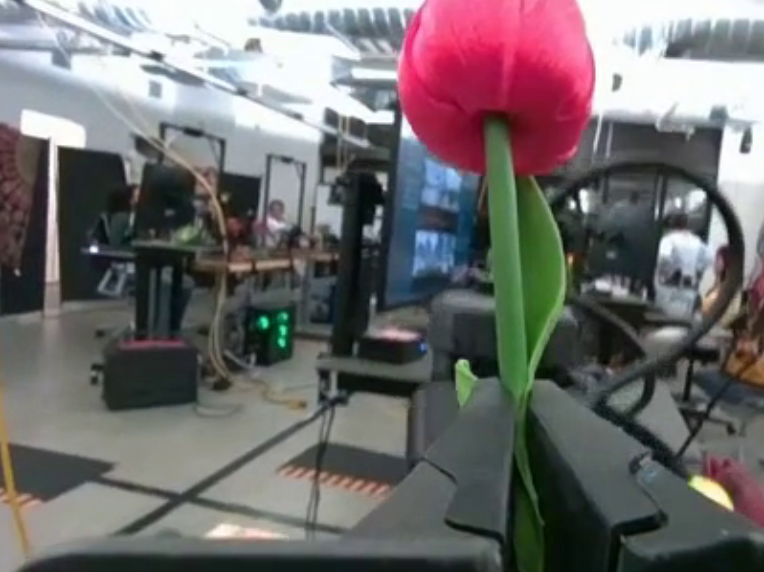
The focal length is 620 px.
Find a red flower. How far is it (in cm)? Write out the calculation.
Location: (498, 58)
Edges: (399, 67), (592, 67)
Apparent span = 592 - 399 = 193 px
True span ≈ 3.5 cm
Distance from the camera = focal length · true span / apparent span = 620 · 3.5 / 193 = 11.2 cm
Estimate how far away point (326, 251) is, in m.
5.597
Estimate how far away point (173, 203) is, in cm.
418.9
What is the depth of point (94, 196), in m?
5.646
